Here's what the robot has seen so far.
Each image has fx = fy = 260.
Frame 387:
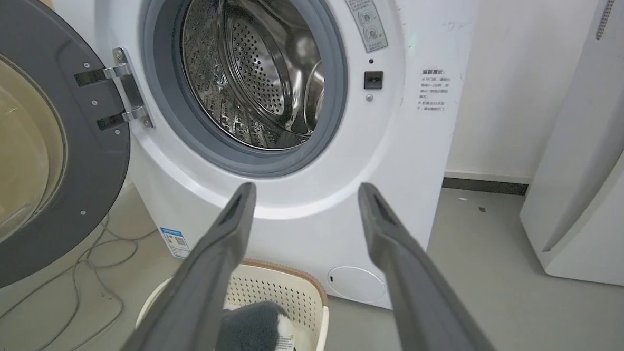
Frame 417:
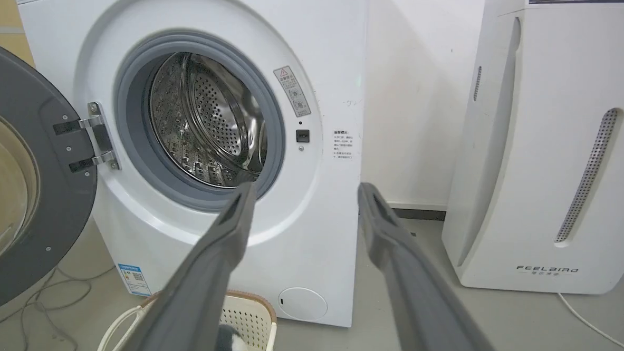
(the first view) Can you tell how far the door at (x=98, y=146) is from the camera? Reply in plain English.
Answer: 0.406 m from the camera.
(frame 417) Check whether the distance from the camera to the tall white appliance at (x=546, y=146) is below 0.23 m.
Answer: no
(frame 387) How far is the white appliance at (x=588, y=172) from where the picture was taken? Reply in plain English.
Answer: Roughly 0.470 m from the viewpoint.
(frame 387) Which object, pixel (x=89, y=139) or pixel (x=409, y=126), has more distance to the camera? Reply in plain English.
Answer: Looks like pixel (x=89, y=139).
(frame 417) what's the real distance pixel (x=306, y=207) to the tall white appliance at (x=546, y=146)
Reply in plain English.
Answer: Approximately 0.473 m.
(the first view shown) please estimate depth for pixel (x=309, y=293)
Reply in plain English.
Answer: Close to 0.473 m.
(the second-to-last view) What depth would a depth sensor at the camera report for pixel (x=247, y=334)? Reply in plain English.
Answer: 0.406 m from the camera.
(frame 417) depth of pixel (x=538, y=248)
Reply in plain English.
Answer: Estimated at 0.603 m.
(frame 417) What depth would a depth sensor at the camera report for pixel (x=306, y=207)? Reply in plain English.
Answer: It's roughly 0.469 m from the lens.
